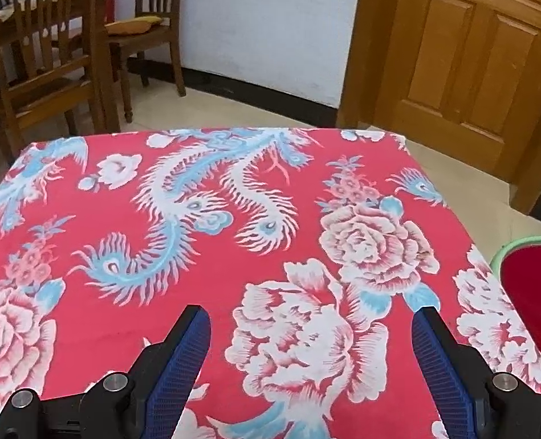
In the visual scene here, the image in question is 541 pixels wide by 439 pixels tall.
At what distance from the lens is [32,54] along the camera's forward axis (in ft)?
2.662

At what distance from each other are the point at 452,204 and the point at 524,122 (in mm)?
554

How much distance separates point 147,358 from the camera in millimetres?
87

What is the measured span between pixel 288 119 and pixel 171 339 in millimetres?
1707

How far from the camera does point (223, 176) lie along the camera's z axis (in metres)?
0.397

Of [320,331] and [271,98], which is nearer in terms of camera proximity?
[320,331]

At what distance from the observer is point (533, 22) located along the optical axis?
97.0 cm

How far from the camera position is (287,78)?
5.309 feet

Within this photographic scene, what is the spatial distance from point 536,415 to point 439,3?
1.630 meters

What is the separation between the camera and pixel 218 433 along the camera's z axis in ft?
0.637

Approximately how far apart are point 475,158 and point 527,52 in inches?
22.88

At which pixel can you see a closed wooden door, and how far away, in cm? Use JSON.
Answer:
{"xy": [488, 0], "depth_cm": 104.4}

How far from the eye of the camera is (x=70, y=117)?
139.4cm

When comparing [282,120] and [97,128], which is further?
[282,120]

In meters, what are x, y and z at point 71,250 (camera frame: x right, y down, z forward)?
(-0.194, 0.030, 0.302)

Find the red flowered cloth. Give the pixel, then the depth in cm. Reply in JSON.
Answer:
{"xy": [151, 228], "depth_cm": 33.0}

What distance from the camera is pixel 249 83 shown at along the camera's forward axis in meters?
1.745

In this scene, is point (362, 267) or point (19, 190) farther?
point (19, 190)

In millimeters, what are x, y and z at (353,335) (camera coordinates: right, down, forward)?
(61, 89, 252)
